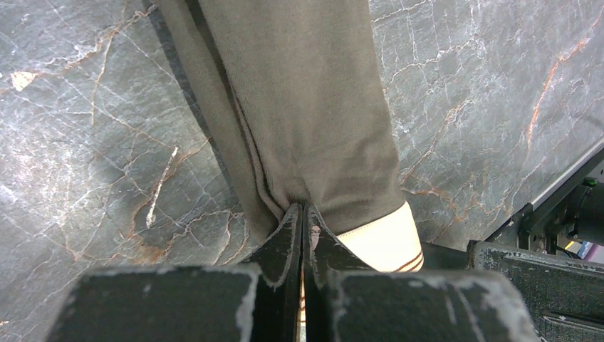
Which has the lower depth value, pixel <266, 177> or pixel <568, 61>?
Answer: pixel <266, 177>
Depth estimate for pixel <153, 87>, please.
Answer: roughly 11.3 cm
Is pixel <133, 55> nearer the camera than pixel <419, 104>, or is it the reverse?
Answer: pixel <133, 55>
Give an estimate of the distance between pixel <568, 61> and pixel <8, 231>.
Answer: roughly 38.6 cm
